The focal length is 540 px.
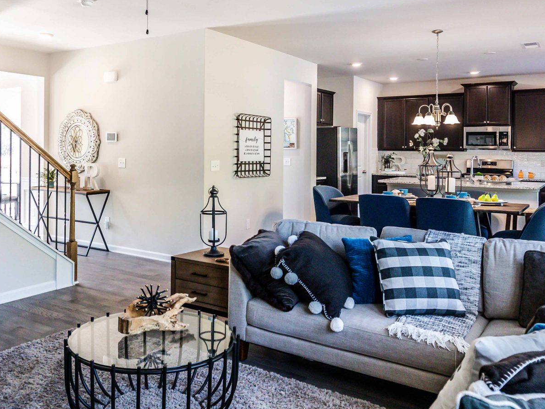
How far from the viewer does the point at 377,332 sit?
2.86 metres

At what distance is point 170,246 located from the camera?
6110 mm

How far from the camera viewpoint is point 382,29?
583 centimetres

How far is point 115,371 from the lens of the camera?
6.74 feet

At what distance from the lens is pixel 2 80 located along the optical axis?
25.0 feet

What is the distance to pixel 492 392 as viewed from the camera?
139cm

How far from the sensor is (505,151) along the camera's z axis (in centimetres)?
983

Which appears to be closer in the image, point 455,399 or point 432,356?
point 455,399

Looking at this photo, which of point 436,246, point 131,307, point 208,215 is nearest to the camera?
point 131,307

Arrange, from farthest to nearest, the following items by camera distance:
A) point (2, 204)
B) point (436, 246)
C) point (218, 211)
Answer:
point (2, 204)
point (218, 211)
point (436, 246)

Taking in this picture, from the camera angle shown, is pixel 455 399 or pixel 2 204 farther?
pixel 2 204

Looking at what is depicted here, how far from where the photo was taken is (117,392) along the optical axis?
8.74ft

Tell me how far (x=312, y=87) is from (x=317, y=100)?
1.11 feet

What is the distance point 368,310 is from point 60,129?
5.25 m

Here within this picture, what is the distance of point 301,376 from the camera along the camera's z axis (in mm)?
3143

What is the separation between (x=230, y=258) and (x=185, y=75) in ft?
10.6

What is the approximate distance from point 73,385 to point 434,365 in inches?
65.8

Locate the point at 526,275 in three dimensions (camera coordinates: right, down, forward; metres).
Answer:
(1.30, 0.35, 3.06)

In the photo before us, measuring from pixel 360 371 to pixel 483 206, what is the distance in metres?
3.49

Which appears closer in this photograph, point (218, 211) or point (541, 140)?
point (218, 211)

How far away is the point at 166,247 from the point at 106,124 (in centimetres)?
175

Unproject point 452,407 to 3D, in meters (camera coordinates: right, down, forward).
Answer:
(0.52, 0.60, 1.76)

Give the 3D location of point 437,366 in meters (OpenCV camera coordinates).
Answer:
(0.75, 0.75, 2.74)
